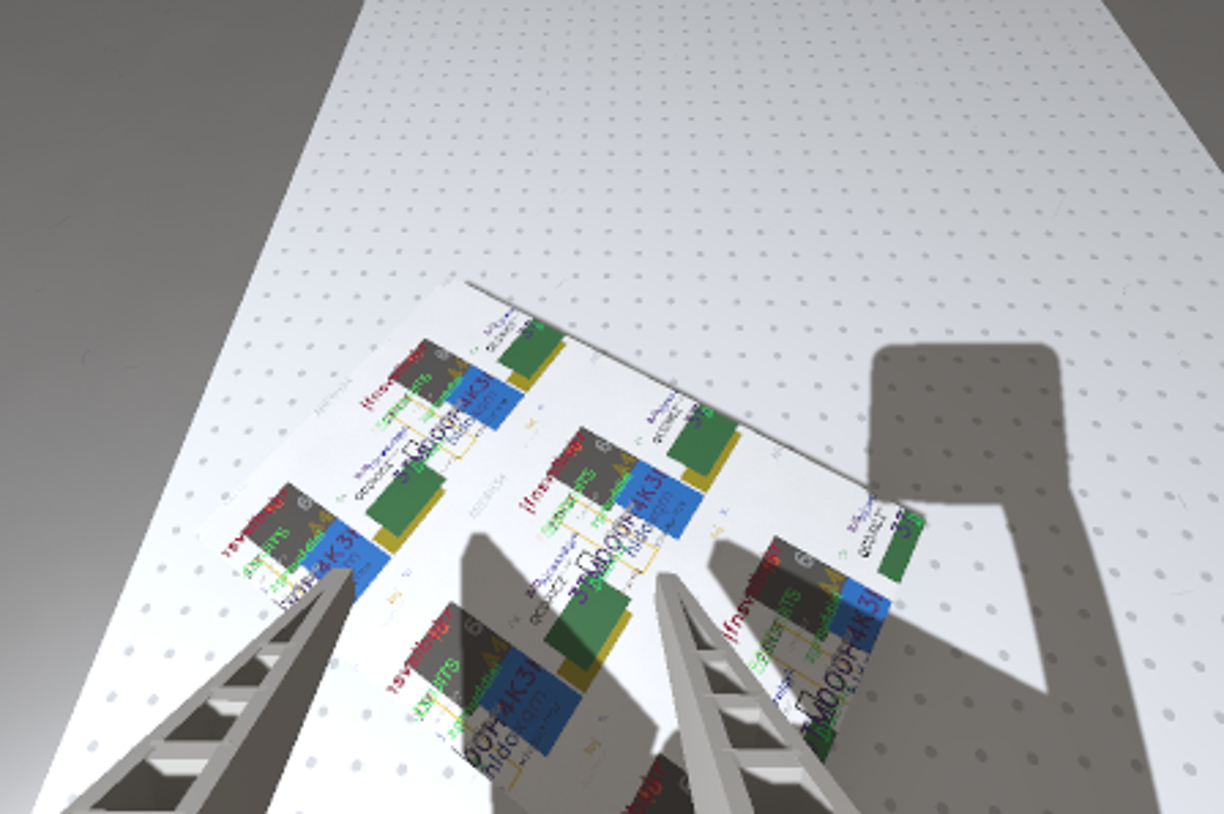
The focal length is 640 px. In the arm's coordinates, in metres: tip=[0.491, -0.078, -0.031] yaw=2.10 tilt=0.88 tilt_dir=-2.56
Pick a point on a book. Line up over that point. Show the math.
Book: pixel (547, 569)
Spot straight below the gripper: (525, 630)
Offset right in the picture ~ 0.006 m
Offset up in the picture ~ 0.018 m
Picture right, in the arm's axes = (cos(yaw), sin(yaw)) = (cos(2.10), sin(2.10)) = (-0.505, 0.863)
Picture up, in the arm's axes = (-sin(yaw), cos(yaw)) = (-0.863, -0.505)
Move = offset right * picture right + offset up * picture up = 0.006 * (-0.505, 0.863) + 0.018 * (-0.863, -0.505) = (-0.019, -0.004) m
New position = tip + move = (0.491, -0.078) + (-0.019, -0.004) = (0.472, -0.082) m
Length of the move = sqrt((-0.019)**2 + (-0.004)**2) = 0.019 m
Lined up before the move (within 0.02 m)? 0.019 < 0.02, so yes
